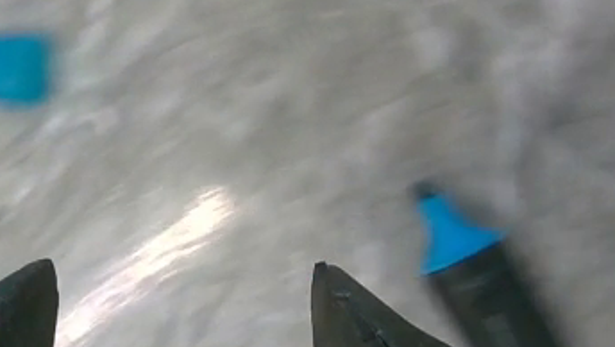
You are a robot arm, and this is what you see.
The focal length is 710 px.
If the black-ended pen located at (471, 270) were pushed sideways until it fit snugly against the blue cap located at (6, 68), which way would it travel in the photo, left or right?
Left
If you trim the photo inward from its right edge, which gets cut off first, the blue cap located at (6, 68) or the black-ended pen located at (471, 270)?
The black-ended pen
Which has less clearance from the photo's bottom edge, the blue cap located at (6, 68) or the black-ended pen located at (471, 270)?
The black-ended pen
